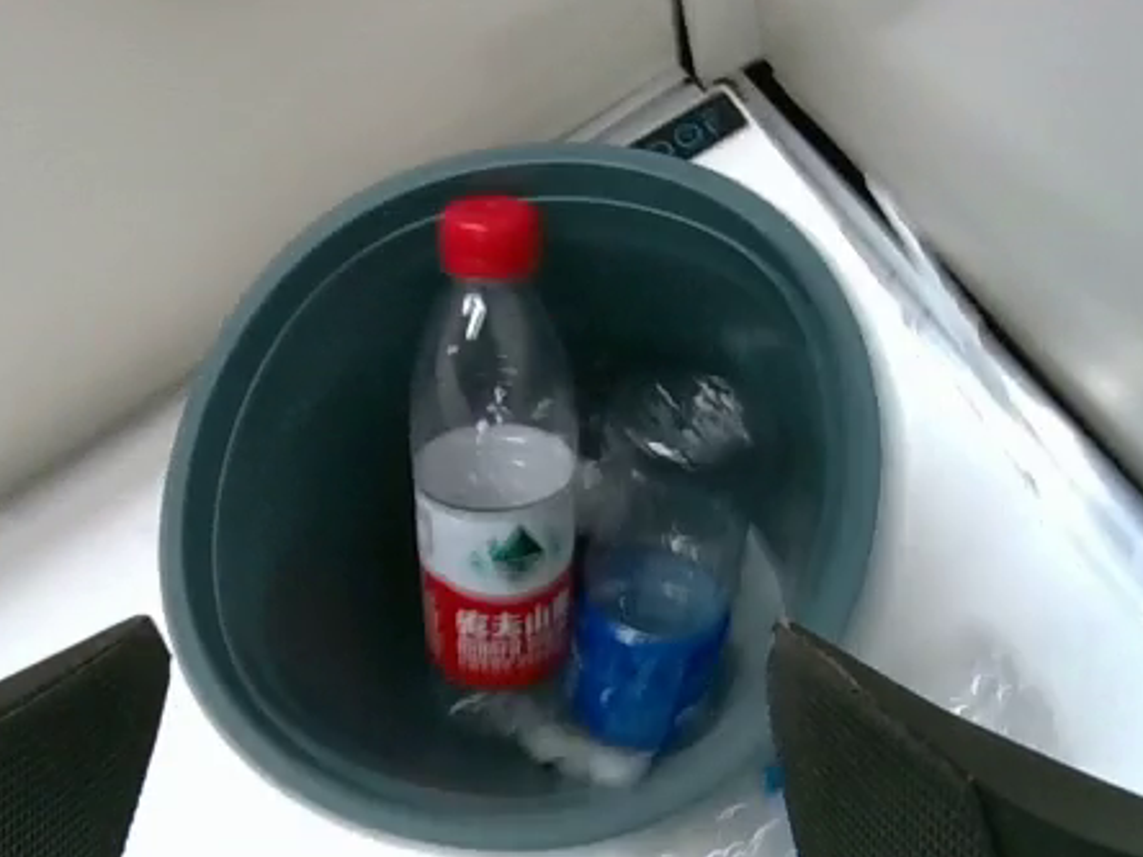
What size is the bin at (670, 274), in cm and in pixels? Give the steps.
Physical size ≈ 22.6 cm
Edge pixels: (459, 844), (586, 146)
Size in the image = √((586 - 459)² + (844 - 146)²) = 709 px
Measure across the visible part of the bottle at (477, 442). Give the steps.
Physical size ≈ 6.0 cm
Edge pixels: (413, 442), (575, 442)
Size in the image = 575 - 413 = 162 px
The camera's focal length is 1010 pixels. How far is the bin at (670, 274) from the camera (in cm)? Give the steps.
Distance from the camera = focal length · physical size / size in the image = 1010 · 22.6 / 709 = 32.2 cm
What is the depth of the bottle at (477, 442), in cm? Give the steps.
Distance from the camera = focal length · physical size / size in the image = 1010 · 6.0 / 162 = 37.4 cm
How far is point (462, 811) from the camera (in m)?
0.28
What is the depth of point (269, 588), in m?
0.37
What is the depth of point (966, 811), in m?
0.09
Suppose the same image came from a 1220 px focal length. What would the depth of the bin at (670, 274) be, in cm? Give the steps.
Distance from the camera = focal length · physical size / size in the image = 1220 · 22.6 / 709 = 38.9 cm
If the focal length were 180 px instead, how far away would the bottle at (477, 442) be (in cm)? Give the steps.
Distance from the camera = focal length · physical size / size in the image = 180 · 6.0 / 162 = 6.7 cm
